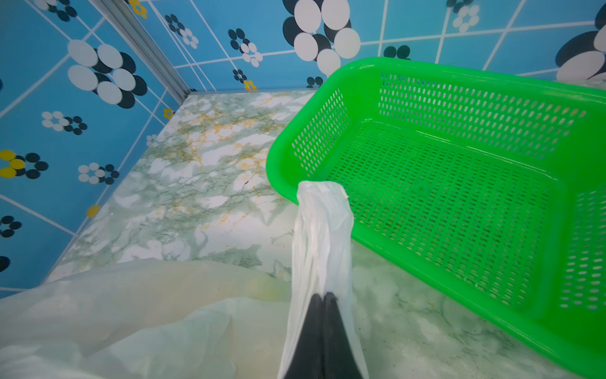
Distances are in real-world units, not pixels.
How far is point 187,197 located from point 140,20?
0.444 metres

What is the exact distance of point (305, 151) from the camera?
326 mm

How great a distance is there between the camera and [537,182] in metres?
0.280

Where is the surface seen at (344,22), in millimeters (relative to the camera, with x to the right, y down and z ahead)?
(46, -291, 406)

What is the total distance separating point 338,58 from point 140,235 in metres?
0.510

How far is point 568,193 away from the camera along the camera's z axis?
0.852 feet

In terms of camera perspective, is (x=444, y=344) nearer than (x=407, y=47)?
Yes

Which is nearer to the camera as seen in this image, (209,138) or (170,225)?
(170,225)

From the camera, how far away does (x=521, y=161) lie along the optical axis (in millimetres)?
294

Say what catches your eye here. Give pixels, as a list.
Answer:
- fruit (270, 290)

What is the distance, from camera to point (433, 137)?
0.349 m

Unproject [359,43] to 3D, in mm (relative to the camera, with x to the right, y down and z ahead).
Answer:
(79, -267, 428)

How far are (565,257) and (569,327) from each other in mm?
75

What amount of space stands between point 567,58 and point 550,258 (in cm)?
34.8

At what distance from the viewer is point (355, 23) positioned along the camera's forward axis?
1.325 ft

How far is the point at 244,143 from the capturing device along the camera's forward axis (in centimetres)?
45.1

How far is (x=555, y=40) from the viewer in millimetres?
344

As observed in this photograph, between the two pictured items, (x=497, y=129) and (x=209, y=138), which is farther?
(x=209, y=138)
